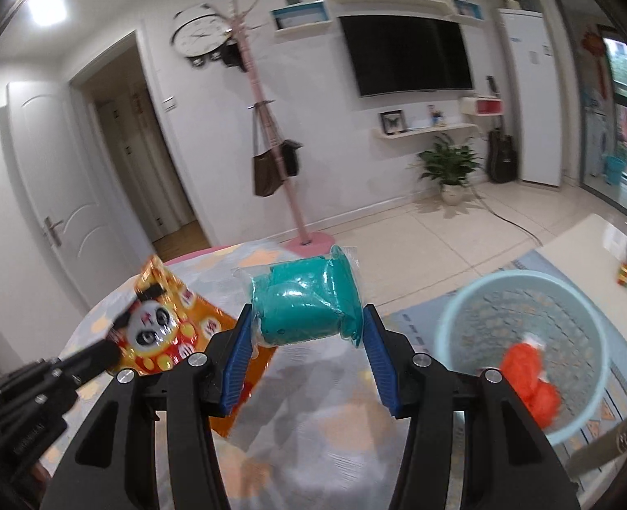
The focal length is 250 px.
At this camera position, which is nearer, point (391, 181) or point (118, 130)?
point (391, 181)

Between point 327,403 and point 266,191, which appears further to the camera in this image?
point 266,191

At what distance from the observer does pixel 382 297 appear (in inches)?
47.01

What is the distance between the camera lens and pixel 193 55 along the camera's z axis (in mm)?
1084

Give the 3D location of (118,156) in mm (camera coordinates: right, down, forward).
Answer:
(-2352, -1175, 2202)

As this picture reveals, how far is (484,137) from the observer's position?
1.680 m

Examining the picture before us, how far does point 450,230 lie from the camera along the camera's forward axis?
1.468 m

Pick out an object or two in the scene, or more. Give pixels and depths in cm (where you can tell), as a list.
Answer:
- pale blue basket (468,312): 30.6 cm
- snack bag (164,325): 13.0 cm
- patterned rug (418,325): 56.1 cm
- white fridge (529,90)
- guitar (503,156): 169.4 cm
- potted plant (449,168): 151.3 cm

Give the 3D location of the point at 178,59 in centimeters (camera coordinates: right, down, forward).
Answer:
(-87.6, -126.3, 108.7)

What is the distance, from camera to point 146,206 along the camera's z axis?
8.633 feet

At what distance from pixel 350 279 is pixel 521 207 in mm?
2096

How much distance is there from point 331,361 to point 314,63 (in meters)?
1.708

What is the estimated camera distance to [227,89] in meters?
1.283

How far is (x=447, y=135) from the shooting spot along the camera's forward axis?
1.630 metres

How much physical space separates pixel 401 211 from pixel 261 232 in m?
1.061

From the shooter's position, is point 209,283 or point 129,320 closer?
point 129,320

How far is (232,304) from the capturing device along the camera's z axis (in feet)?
0.913

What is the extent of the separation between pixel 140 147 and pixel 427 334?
129.23 inches
